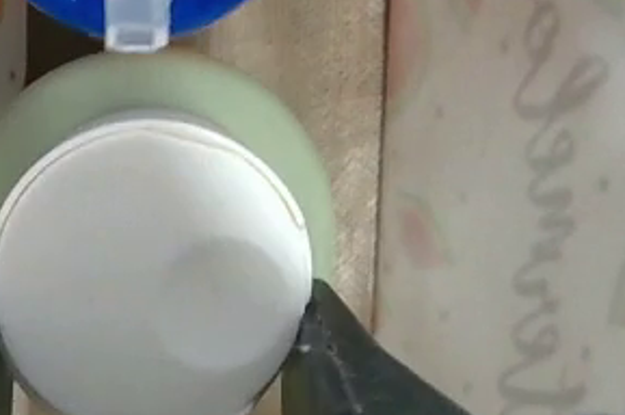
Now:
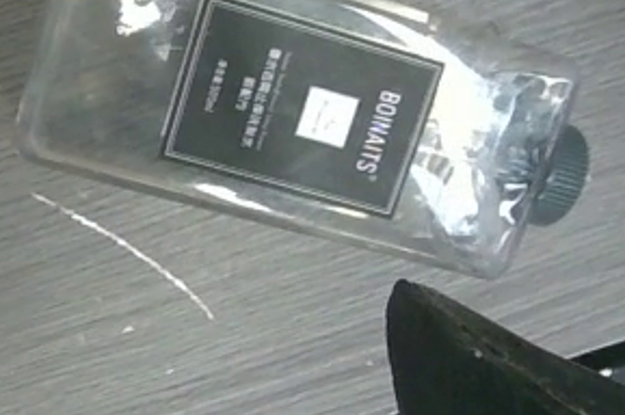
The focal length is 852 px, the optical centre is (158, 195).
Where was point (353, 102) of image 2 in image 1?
out of view
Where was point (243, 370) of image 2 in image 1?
out of view
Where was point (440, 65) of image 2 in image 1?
out of view
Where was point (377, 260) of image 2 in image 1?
out of view
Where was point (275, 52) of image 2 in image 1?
out of view
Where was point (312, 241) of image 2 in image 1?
out of view
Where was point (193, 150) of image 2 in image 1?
out of view
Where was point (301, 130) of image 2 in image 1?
out of view
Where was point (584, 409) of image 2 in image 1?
on the gripper
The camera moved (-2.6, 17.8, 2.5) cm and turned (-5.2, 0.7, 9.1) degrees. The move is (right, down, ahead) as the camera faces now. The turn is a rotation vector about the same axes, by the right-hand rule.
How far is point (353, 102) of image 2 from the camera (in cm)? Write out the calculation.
In image 1: out of view, so can't triangulate
Estimated depth ≈ 25.0 cm
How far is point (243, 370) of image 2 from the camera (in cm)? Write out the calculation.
In image 1: out of view, so can't triangulate
Estimated depth ≈ 31.9 cm
